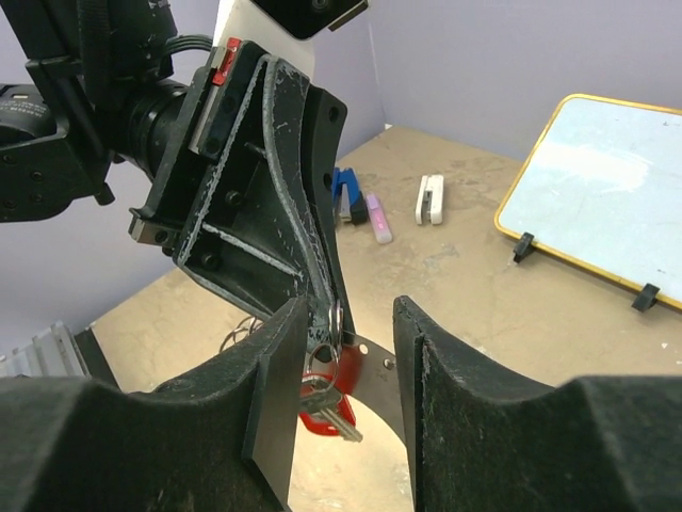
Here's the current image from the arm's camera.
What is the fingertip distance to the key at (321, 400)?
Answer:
43 mm.
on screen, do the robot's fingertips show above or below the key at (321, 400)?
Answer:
Above.
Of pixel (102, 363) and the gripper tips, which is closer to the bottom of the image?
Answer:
Pixel (102, 363).
